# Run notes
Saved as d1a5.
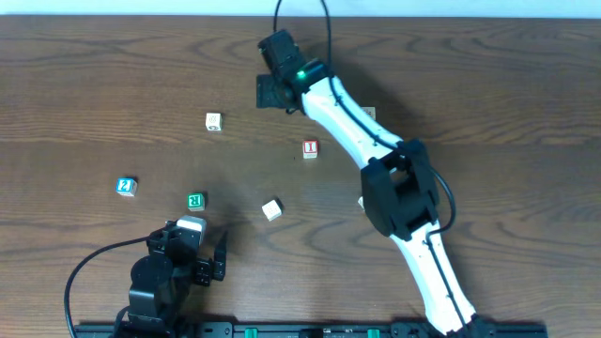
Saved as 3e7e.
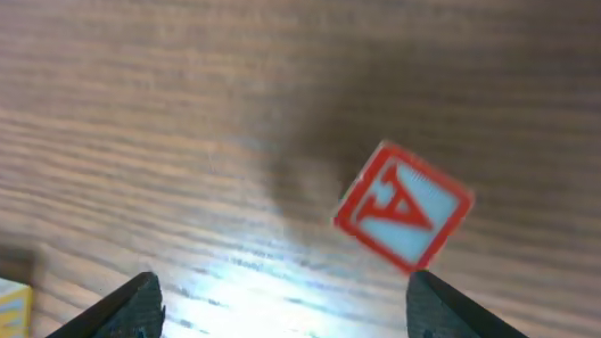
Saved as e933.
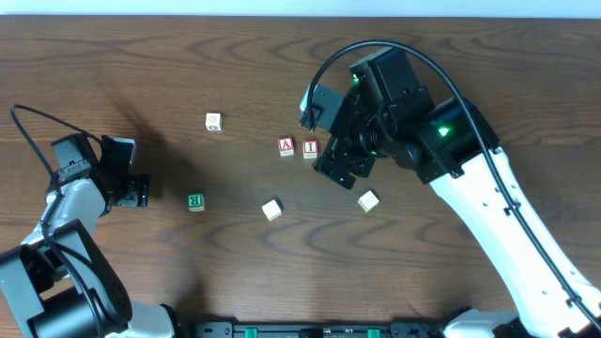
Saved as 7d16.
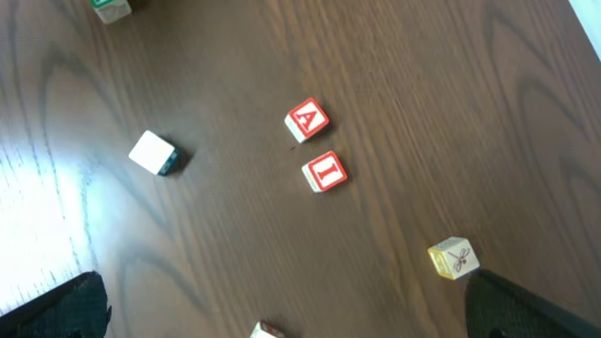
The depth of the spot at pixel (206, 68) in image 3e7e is one hundred fifty-one millimetres.
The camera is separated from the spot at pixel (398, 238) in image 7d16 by three hundred ninety millimetres.
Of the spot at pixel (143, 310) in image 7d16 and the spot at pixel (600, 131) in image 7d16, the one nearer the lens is the spot at pixel (143, 310) in image 7d16.
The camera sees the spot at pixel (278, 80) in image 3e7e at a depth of one hundred forty-six millimetres.
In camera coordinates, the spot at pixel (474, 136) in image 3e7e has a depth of one hundred thirty-four millimetres.
